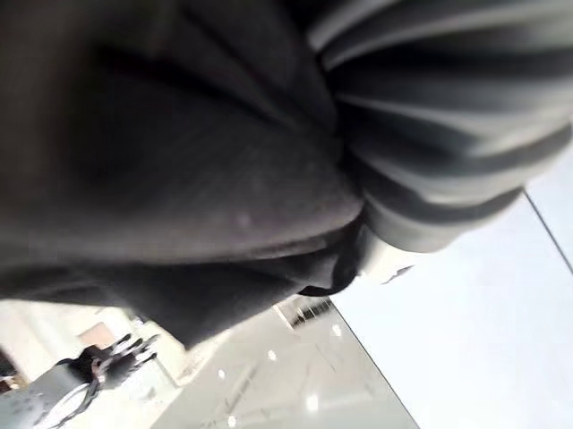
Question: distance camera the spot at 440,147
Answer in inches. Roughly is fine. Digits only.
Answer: 3

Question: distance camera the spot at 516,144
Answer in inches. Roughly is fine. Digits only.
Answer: 3

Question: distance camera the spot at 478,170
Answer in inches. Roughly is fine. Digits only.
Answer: 3

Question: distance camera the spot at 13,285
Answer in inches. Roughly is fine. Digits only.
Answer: 2

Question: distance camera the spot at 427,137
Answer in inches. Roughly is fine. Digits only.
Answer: 3

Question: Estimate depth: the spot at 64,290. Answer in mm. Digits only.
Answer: 63

